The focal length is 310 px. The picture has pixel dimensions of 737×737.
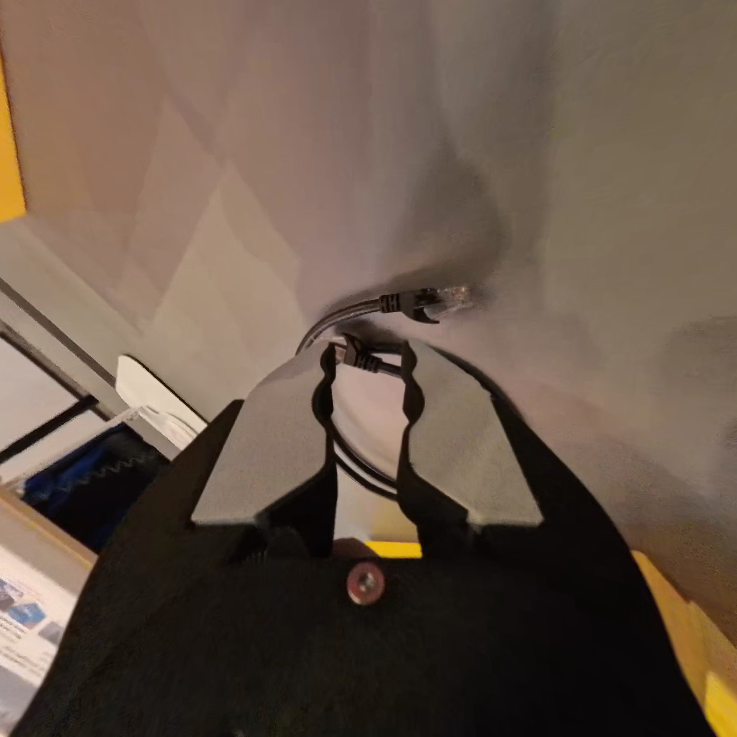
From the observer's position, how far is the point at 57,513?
154.8cm

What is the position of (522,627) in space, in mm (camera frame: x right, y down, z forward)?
(22, 37, 44)

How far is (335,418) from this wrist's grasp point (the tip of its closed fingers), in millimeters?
111

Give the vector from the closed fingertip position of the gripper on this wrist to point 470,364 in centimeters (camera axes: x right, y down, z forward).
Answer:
(5.1, 0.8, 1.1)

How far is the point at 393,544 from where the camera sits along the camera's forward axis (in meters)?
0.316

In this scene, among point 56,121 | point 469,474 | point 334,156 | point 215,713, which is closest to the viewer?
point 215,713

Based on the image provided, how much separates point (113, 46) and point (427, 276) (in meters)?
0.172

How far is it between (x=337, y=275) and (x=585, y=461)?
15.8 cm

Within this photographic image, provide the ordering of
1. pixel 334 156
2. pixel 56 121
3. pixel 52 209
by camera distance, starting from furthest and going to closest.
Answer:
1. pixel 52 209
2. pixel 56 121
3. pixel 334 156

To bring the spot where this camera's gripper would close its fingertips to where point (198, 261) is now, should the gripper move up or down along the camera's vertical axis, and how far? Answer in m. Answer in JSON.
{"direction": "up", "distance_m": 0.058}

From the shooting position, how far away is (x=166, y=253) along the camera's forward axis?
0.208m

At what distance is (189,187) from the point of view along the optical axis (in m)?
0.166

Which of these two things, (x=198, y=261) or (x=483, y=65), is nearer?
(x=483, y=65)

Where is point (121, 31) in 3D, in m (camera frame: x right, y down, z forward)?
(-0.104, -0.142, 0.130)

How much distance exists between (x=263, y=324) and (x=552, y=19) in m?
0.185

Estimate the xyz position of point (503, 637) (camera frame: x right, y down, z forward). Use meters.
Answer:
(0.019, 0.038, 0.043)

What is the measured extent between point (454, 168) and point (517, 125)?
0.021m

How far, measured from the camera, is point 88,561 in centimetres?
29.3

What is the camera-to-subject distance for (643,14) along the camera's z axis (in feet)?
0.240

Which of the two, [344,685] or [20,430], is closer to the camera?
[344,685]

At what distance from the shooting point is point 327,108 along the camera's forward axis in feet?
0.375

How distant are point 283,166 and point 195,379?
0.243 metres

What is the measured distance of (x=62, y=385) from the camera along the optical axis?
362.6 centimetres

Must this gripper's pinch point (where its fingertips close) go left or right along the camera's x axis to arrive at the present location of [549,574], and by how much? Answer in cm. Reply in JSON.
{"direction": "right", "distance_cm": 3.1}

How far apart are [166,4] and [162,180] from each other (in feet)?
0.243

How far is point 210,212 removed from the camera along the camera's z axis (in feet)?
0.557

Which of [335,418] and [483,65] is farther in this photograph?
[335,418]
